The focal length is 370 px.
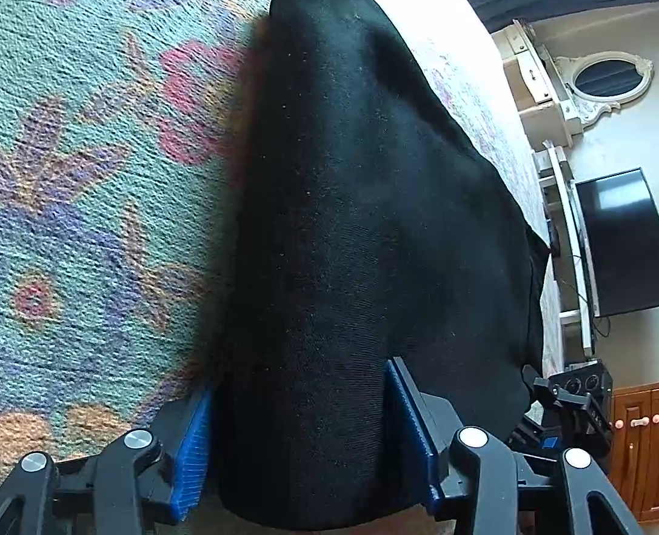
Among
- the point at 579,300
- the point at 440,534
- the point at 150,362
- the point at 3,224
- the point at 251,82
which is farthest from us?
the point at 579,300

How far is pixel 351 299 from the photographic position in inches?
4.05

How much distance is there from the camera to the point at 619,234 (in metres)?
1.501

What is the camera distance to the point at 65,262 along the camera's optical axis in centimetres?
7.4

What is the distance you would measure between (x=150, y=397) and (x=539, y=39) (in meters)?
3.539

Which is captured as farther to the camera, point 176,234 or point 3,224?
point 176,234

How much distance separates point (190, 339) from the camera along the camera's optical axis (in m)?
0.098

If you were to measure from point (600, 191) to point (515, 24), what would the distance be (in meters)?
1.594

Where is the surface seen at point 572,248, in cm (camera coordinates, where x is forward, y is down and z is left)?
(160.4, -9.9, -122.7)

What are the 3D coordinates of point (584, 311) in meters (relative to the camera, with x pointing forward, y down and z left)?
(1.455, 0.199, -1.200)

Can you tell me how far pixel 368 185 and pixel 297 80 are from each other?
0.043 metres

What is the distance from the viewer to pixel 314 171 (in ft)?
0.343

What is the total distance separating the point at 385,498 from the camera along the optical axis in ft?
0.310

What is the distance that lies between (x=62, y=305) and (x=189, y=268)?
3.9 cm

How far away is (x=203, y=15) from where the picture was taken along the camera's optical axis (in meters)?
0.124

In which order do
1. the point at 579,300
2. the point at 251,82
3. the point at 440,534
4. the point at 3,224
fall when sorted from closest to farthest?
the point at 3,224 → the point at 251,82 → the point at 440,534 → the point at 579,300

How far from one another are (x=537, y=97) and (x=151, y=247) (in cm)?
250.3

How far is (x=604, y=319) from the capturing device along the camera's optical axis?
1.576 meters

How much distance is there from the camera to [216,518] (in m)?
0.088

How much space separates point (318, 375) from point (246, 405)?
0.020 m

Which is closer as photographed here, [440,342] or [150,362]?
[150,362]

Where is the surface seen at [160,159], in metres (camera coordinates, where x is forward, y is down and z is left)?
(0.100, -0.032, 0.050)

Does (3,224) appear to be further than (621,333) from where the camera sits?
No
